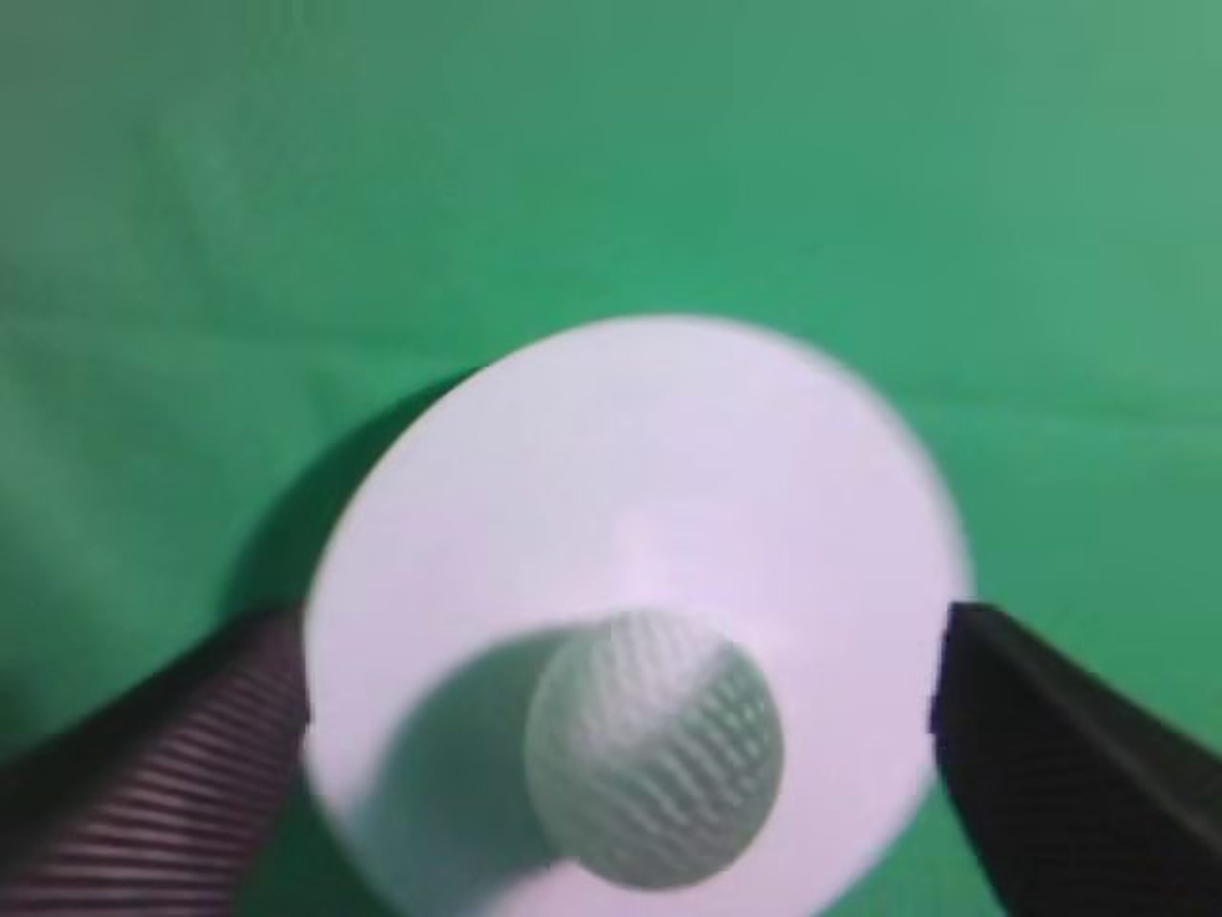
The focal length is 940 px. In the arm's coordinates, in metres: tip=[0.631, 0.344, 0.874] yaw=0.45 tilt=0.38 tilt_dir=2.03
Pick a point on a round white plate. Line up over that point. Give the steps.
Round white plate: at (652, 459)
Going straight down, the gripper lands at: (625, 598)
Offset right in the image ≈ 0.004 m
Offset up in the image ≈ 0.027 m
Image right, in the arm's axes = (cos(yaw), sin(yaw)) = (cos(0.45), sin(0.45)) = (0.900, 0.435)
Image up, in the arm's axes = (-sin(yaw), cos(yaw)) = (-0.435, 0.900)
Move = offset right * image right + offset up * image up = 0.004 * (0.900, 0.435) + 0.027 * (-0.435, 0.900) = (-0.008, 0.026) m
New position = tip + move = (0.631, 0.344) + (-0.008, 0.026) = (0.623, 0.370) m
Distance to move = sqrt((-0.008)^2 + 0.026^2) = 0.027 m
Lined up already (within 0.02 m)? 0.027 >= 0.02, so no
